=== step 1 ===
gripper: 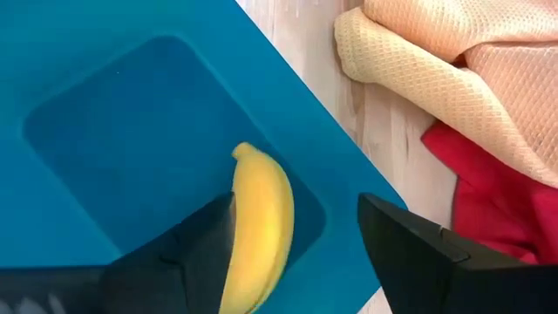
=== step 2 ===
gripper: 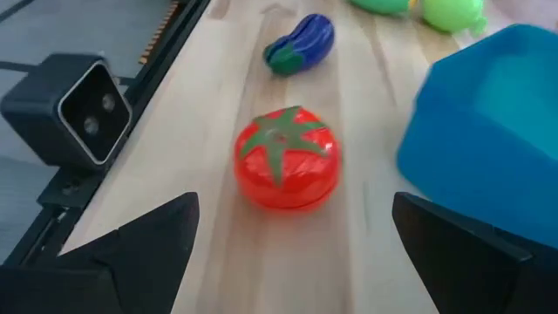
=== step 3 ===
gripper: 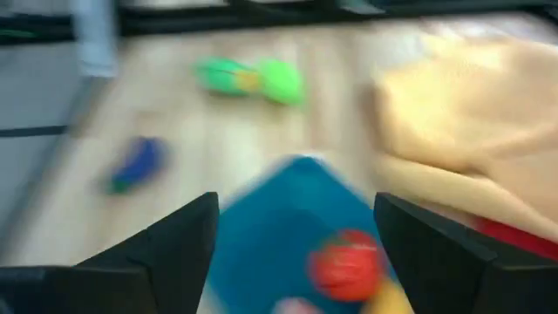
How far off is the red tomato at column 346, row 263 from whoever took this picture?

0.193 m, roughly.

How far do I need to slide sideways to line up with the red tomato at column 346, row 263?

Close to 0.037 m to the right.

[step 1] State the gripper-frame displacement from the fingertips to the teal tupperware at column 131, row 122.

The teal tupperware at column 131, row 122 is 0.096 m to the left, 0.016 m up and 0.067 m forward.

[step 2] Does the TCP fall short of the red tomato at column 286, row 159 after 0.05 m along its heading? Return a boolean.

False

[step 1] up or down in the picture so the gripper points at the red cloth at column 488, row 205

Head down to aim at the red cloth at column 488, row 205.

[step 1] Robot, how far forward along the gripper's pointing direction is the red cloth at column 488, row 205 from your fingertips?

The red cloth at column 488, row 205 is 0.075 m ahead.

